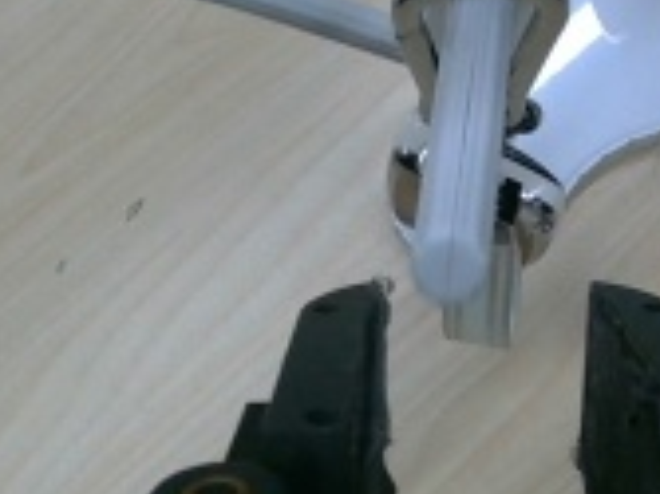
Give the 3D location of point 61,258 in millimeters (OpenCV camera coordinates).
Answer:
(-95, 5, 318)

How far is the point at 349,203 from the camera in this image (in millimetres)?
305

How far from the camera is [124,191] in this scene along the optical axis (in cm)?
31.9

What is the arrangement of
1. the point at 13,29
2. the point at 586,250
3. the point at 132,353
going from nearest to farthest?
the point at 586,250
the point at 132,353
the point at 13,29

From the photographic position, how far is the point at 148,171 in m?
0.318

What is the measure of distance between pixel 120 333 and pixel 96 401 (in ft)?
0.082

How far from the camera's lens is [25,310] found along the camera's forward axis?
31.7cm

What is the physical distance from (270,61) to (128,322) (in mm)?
107

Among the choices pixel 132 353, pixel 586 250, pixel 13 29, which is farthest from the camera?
pixel 13 29

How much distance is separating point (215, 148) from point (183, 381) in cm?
8.4

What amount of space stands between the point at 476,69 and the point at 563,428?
0.211 m

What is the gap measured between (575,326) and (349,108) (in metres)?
0.111

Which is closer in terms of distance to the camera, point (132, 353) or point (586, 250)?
point (586, 250)

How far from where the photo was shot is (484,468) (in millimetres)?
283

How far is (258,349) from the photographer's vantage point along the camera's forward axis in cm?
30.2

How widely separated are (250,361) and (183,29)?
125mm

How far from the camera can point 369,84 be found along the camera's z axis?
31.0cm

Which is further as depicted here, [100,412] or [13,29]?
[13,29]

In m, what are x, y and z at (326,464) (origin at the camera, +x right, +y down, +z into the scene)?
(0.000, 0.019, 0.074)

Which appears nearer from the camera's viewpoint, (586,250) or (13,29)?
(586,250)

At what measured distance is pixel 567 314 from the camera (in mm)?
286

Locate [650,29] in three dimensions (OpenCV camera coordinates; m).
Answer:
(0.108, -0.073, 0.282)

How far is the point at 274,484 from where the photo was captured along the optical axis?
0.071 meters
